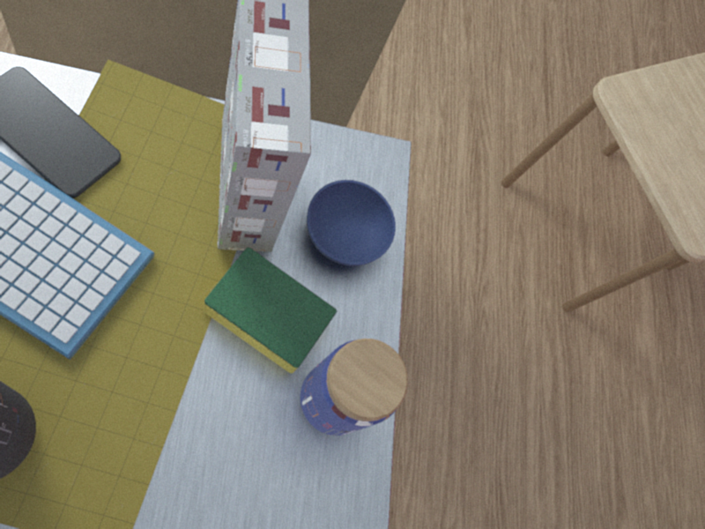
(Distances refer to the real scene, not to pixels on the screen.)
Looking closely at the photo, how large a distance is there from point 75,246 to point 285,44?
29.2cm

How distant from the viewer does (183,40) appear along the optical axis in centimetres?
113.7

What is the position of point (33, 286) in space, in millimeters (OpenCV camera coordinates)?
(-304, 21, 607)

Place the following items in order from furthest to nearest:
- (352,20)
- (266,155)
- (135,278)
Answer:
(352,20), (135,278), (266,155)

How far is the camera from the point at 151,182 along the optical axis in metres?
0.688

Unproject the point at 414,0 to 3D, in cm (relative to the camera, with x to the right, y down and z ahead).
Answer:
(18.7, -79.6, 192.6)

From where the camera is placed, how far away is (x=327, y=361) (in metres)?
0.560

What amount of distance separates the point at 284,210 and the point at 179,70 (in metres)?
0.754

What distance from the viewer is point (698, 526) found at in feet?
5.236

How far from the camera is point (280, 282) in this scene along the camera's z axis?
650 mm

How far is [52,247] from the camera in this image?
0.623 m

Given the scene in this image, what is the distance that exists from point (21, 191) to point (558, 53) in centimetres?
178.5

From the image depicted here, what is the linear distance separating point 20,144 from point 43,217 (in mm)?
90

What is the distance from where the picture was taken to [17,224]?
0.622 meters

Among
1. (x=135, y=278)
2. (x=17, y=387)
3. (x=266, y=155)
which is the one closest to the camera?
(x=266, y=155)

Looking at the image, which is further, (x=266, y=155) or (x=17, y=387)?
(x=17, y=387)

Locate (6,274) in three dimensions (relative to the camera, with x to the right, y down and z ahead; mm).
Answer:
(-327, 10, 604)

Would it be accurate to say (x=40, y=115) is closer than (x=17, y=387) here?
No

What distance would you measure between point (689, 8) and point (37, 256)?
93.42 inches

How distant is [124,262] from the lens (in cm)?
63.9

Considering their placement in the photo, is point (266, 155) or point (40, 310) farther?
point (40, 310)

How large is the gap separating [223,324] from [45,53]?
0.849 m

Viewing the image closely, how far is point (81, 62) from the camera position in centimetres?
122.1
